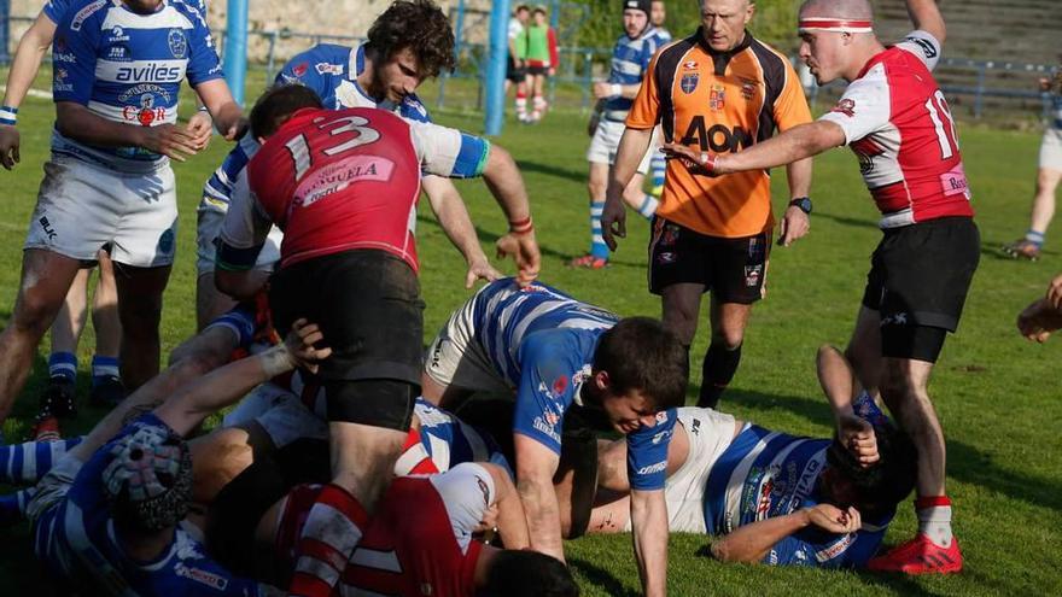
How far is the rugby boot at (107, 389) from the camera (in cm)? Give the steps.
Endpoints: (89, 391), (125, 391)
Actual size ≈ 17.5 cm
Apparent size = 125 − 89 = 36 px
Focal length ≈ 2580 px
Distance = focal length × actual size ÷ apparent size = 2580 × 17.5 ÷ 36 = 1254.2 cm
